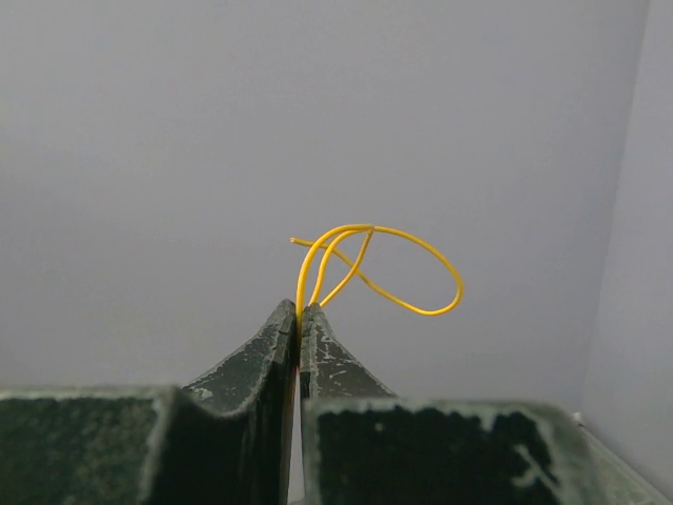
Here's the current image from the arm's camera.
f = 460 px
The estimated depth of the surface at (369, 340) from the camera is 79.4cm.
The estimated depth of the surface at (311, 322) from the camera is 12.0cm.
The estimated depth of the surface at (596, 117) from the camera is 78.5cm.
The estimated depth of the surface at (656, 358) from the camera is 83.0cm.
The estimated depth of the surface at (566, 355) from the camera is 95.5cm.
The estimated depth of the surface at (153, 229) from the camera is 62.4cm.
